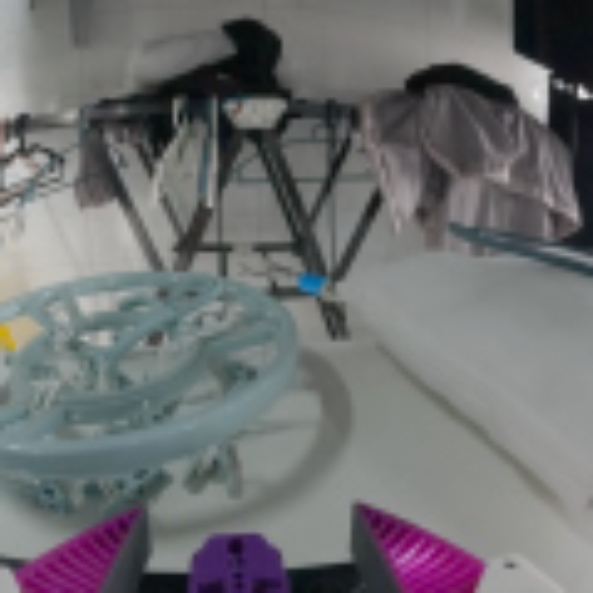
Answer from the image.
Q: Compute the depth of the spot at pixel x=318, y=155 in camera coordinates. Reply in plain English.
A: The depth is 1293 mm.
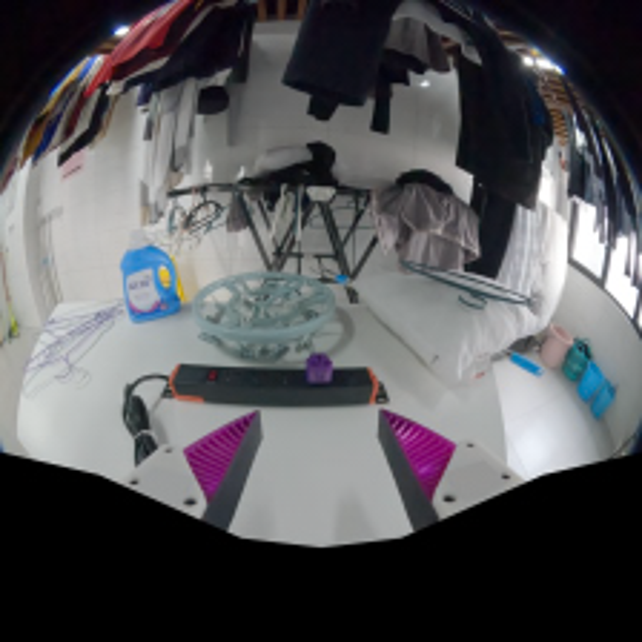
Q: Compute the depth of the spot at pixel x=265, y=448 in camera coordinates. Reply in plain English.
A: The depth is 300 mm.
